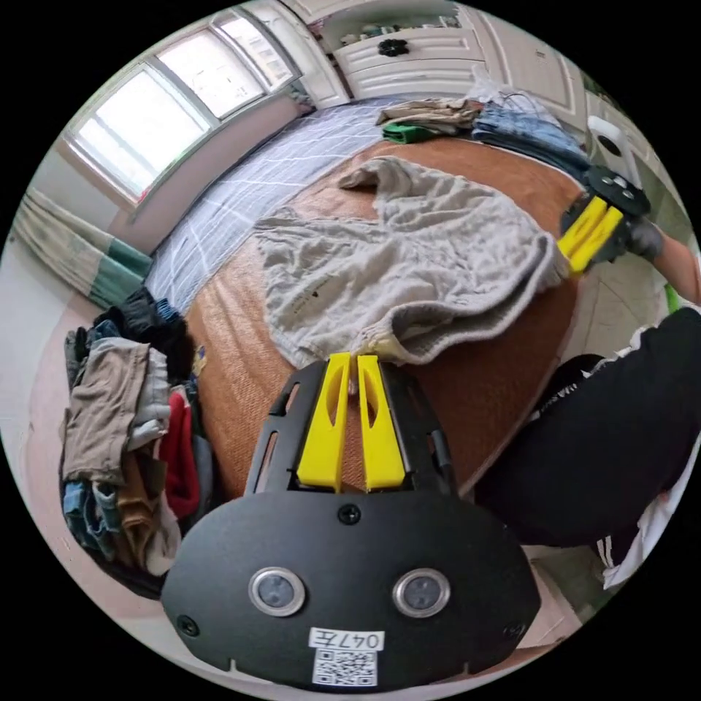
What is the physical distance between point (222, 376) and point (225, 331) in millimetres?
236

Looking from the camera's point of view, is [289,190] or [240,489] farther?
[289,190]

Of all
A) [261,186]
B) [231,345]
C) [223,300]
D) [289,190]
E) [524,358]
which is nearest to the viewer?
[524,358]

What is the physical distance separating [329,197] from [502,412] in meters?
1.339

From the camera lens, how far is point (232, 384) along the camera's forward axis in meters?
0.742

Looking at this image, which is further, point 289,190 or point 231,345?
point 289,190

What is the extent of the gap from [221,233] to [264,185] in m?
0.698

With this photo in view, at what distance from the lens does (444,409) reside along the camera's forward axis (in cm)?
49.1

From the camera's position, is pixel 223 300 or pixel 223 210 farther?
pixel 223 210

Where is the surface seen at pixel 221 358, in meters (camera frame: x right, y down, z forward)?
(-0.600, 0.016, 0.821)

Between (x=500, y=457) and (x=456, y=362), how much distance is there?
0.289 meters

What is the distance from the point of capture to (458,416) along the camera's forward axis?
0.476 m

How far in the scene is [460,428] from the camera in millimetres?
466

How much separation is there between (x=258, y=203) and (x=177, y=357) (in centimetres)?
137.6

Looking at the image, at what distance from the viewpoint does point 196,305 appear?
3.548ft

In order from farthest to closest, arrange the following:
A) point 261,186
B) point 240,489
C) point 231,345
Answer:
point 261,186 → point 231,345 → point 240,489

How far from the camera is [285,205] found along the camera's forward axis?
1.143 metres

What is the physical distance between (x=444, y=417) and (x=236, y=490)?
741mm

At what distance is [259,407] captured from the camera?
66.5 centimetres

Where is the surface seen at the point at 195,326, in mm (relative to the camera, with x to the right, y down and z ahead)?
(-951, -171, 1011)

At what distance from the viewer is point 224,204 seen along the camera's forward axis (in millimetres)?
1776

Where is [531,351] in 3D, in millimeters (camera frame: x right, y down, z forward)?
(513, -11, 458)

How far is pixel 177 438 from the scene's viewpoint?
515mm
